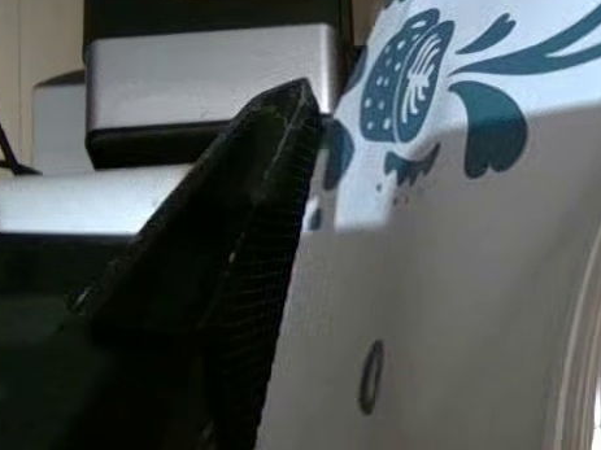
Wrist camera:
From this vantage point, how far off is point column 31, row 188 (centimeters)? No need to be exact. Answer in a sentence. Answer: Point column 31, row 188 has a depth from the camera of 26 centimeters.
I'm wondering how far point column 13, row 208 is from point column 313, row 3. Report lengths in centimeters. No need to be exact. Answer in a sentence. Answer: Point column 13, row 208 lies at a distance from point column 313, row 3 of about 27 centimeters.
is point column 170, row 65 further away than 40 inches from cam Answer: no
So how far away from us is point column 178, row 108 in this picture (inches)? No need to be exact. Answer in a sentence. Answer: The estimated depth of point column 178, row 108 from the camera is 19 inches.
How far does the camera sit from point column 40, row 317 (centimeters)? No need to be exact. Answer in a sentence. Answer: Along the camera's viewing axis, point column 40, row 317 is 23 centimeters out.
